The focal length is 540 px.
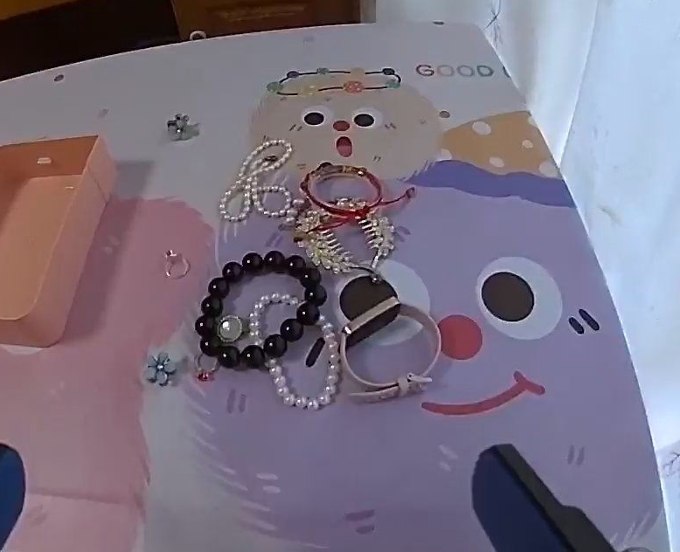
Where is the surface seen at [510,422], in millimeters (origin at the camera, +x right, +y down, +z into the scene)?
(112, 92, 324)

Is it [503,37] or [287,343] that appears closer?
[287,343]

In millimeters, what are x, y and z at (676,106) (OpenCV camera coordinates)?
(200, -97, 256)

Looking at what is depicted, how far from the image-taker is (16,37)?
3.238 feet

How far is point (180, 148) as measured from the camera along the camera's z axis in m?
0.456

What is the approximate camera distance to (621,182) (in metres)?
0.334

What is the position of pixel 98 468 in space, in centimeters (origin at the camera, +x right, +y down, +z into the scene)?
(-15.2, 12.5, 30.2)

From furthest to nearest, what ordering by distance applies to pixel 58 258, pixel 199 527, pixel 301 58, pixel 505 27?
pixel 301 58 > pixel 505 27 > pixel 58 258 > pixel 199 527

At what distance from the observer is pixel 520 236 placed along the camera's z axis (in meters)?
0.403

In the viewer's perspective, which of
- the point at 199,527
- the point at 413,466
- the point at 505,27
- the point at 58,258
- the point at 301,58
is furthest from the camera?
the point at 301,58

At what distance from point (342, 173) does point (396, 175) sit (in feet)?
0.148

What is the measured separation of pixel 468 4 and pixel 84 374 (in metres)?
0.585

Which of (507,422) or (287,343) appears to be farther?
(287,343)

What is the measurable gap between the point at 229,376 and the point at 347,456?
3.67 inches

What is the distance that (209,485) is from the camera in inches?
11.83

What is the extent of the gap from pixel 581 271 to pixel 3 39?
1.240 meters

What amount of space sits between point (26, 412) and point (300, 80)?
0.390 metres

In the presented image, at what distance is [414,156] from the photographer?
44.6cm

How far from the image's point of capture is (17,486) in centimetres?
9.0

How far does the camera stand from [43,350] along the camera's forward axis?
0.346m

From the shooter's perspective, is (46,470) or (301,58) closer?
(46,470)

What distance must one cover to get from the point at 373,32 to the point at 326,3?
47.5cm

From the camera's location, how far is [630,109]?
30.3 cm
